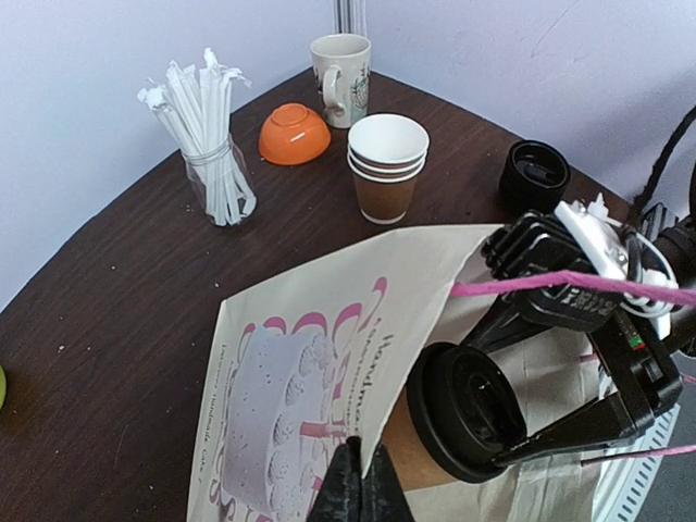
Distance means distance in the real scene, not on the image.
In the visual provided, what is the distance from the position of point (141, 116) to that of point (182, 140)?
0.833ft

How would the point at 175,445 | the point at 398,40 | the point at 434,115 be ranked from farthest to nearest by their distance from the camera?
the point at 398,40 → the point at 434,115 → the point at 175,445

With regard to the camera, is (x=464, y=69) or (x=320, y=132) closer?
(x=320, y=132)

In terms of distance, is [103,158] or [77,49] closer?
[77,49]

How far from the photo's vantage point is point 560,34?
1.421 feet

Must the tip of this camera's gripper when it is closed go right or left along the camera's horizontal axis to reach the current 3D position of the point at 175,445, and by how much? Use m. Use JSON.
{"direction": "left", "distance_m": 0.195}

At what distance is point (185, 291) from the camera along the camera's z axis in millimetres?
422

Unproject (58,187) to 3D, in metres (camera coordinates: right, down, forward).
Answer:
(-0.471, -0.132, 0.430)

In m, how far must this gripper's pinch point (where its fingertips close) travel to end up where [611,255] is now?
0.10

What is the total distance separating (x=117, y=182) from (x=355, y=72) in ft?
1.41

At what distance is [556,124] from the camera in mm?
551

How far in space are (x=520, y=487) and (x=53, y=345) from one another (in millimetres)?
598

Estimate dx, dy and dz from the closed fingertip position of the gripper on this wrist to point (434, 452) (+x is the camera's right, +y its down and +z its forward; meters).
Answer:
(0.037, 0.037, 0.070)

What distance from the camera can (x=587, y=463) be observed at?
28.7 cm

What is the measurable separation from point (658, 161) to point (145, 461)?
2.733 ft

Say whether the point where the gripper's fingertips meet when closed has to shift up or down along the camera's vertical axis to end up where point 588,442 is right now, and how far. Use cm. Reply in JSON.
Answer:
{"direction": "down", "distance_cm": 2.2}

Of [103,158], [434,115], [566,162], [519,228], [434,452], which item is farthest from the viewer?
[434,115]

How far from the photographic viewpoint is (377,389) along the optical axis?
0.09 m

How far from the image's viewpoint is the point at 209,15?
469 mm

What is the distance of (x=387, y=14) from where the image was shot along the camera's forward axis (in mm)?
622

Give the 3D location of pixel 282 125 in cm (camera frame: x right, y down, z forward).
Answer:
(-11.3, -21.6, 50.3)

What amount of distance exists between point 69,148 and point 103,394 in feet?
1.20

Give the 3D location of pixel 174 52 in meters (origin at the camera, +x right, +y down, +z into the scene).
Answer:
(-0.297, -0.354, 0.467)

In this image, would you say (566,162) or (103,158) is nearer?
(566,162)

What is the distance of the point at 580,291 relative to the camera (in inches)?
3.78

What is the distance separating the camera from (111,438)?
1.063 feet

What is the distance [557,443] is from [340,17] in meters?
0.83
